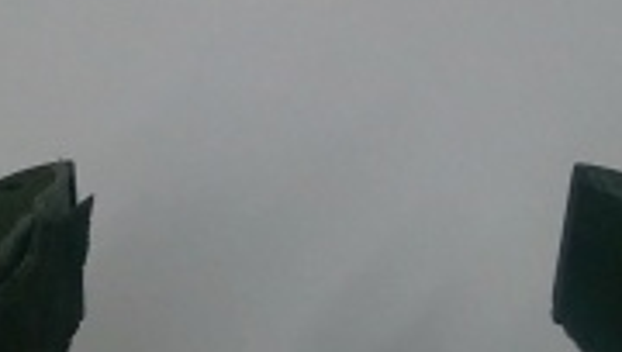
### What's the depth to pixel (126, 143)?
approx. 20.1 centimeters

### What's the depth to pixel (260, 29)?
approx. 23.4 centimeters

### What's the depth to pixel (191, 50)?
approx. 22.5 centimeters

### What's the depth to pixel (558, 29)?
approx. 24.7 centimeters

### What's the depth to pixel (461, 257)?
approx. 19.2 centimeters

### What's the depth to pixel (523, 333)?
approx. 18.1 centimeters

